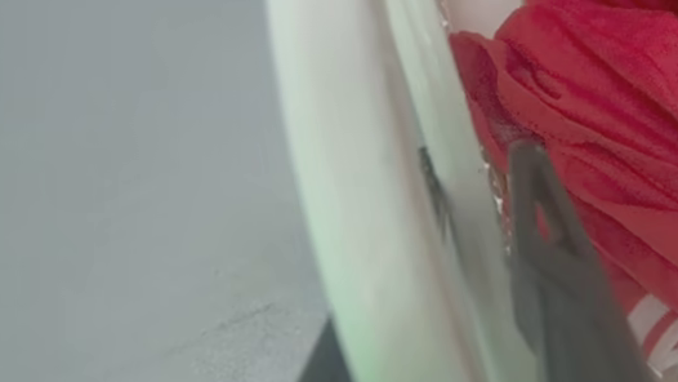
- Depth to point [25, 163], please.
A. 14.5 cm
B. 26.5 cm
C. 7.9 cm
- B
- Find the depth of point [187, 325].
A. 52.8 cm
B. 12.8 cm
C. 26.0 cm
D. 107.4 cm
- C
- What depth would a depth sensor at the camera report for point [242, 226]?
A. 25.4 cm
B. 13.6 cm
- A
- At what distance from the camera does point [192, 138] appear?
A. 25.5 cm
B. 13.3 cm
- A
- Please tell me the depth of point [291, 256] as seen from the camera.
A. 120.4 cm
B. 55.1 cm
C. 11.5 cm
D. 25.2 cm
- D
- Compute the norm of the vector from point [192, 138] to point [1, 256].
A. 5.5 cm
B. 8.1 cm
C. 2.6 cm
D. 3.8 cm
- B
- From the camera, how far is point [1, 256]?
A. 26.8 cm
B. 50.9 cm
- A
